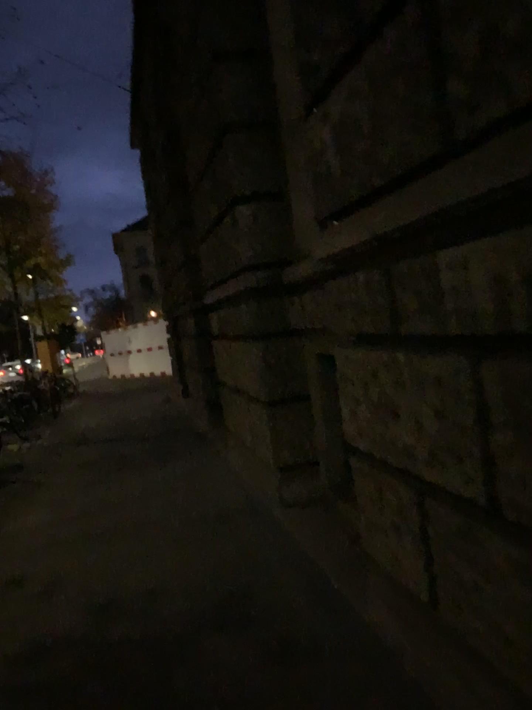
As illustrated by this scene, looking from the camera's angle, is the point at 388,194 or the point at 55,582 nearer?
the point at 388,194

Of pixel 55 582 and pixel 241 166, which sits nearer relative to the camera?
pixel 55 582

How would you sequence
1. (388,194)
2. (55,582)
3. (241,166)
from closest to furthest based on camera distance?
1. (388,194)
2. (55,582)
3. (241,166)

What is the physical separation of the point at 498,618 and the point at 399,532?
625 mm

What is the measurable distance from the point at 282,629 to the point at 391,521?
32.9 inches

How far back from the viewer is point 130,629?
3.00 m

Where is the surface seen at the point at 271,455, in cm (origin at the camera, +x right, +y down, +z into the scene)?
(5, 80, 443)

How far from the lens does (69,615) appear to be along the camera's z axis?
3.27m

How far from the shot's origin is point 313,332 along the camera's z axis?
3.97 metres

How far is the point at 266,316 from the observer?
447 centimetres

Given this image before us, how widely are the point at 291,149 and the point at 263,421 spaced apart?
6.67 ft

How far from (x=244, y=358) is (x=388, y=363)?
2.71 metres

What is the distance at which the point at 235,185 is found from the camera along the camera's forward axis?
4.31 m

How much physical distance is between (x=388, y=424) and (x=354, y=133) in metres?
1.08

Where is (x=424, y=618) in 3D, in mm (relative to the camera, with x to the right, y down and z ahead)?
(599, 1020, 2230)

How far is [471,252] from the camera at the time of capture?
5.16 feet

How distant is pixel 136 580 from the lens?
11.8ft

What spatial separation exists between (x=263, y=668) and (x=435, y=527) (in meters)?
1.06

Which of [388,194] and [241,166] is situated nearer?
[388,194]

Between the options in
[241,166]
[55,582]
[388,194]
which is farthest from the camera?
[241,166]

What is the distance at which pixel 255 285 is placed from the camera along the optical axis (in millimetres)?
4523

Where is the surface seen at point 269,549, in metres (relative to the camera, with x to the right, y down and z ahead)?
(0.03, 1.26, 3.71)

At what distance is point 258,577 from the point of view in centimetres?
336
